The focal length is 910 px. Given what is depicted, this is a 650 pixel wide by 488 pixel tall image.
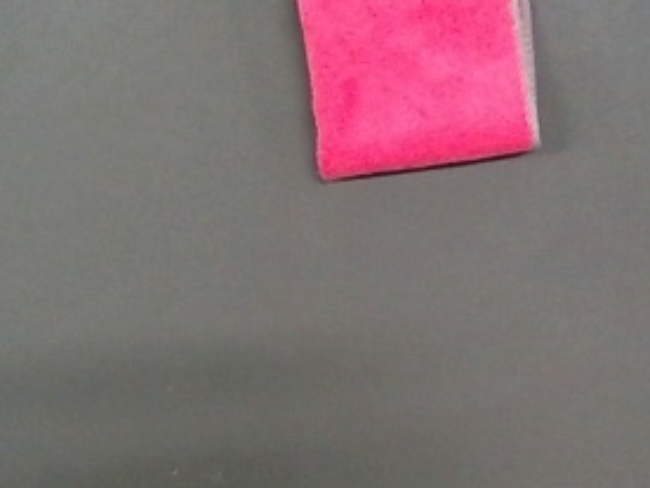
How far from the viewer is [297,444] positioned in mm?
545

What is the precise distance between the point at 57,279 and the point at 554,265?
11.29 inches

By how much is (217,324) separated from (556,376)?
19.9 cm

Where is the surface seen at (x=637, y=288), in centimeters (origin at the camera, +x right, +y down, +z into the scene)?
(17.8, 2.6, 50.3)

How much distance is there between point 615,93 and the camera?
49.0 cm

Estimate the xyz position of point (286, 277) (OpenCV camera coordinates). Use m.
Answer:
(-0.021, 0.019, 0.531)

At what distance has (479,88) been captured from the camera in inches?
19.09

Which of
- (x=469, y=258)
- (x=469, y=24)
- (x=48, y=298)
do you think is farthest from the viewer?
(x=48, y=298)

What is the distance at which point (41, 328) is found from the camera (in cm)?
55.6

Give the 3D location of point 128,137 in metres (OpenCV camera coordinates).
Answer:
(-0.109, -0.059, 0.532)

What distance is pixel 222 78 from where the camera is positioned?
0.52m

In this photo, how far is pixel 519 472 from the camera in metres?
0.53

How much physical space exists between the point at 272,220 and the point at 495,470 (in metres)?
0.20

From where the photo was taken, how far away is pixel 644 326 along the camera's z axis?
50.6 cm

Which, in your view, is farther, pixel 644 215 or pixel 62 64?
pixel 62 64

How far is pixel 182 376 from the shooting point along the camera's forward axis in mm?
549

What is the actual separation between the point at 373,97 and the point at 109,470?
0.898 feet

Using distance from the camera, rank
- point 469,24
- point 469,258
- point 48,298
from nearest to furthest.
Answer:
1. point 469,24
2. point 469,258
3. point 48,298

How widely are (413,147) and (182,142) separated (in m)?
0.13

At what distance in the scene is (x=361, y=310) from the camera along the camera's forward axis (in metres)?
0.53

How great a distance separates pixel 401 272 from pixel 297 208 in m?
0.07

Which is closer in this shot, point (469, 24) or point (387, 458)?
point (469, 24)

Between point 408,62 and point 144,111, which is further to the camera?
point 144,111
